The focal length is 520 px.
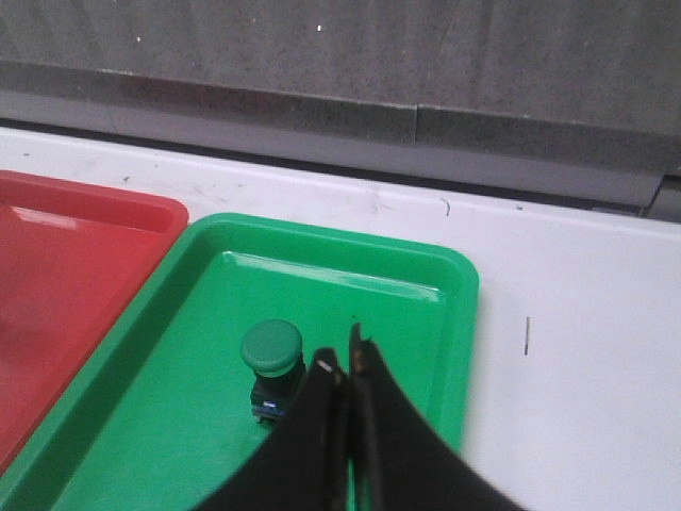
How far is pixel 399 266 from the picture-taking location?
1.466 feet

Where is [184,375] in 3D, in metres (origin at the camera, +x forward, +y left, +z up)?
(0.387, 0.112, -0.097)

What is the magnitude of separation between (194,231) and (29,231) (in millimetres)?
181

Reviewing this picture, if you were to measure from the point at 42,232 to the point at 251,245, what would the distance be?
21.4cm

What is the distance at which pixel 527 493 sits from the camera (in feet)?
1.065

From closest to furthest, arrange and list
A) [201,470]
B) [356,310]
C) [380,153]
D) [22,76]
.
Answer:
[201,470]
[356,310]
[380,153]
[22,76]

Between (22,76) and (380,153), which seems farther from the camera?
(22,76)

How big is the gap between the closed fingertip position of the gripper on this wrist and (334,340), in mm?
297

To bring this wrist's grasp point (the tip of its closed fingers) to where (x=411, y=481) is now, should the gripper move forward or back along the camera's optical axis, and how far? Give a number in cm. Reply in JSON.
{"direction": "back", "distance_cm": 5.0}

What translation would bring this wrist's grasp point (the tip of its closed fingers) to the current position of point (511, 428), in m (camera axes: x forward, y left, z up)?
(0.238, -0.114, -0.093)

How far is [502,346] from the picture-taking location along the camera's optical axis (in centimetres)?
40.3

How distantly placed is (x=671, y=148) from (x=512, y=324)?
0.204m

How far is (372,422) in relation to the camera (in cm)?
8.2

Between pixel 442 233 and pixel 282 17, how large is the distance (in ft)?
1.165

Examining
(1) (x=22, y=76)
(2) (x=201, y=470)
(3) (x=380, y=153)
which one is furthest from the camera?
(1) (x=22, y=76)

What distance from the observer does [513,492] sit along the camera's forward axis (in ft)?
1.066

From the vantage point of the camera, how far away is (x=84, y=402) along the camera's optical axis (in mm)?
344

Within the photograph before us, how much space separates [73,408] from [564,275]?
15.34 inches

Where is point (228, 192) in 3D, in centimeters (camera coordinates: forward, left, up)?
(55.8, 11.6, 5.4)

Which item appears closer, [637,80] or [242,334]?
[242,334]

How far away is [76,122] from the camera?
0.640 meters

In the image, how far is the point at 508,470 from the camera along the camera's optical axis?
33.5cm

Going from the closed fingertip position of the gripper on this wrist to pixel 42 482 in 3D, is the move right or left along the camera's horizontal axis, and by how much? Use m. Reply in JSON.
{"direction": "left", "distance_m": 0.178}

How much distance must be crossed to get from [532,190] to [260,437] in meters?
0.357

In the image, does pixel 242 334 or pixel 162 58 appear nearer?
pixel 242 334

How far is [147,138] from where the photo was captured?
0.629m

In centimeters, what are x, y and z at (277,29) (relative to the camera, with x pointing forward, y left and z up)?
(62.7, 7.2, 25.4)
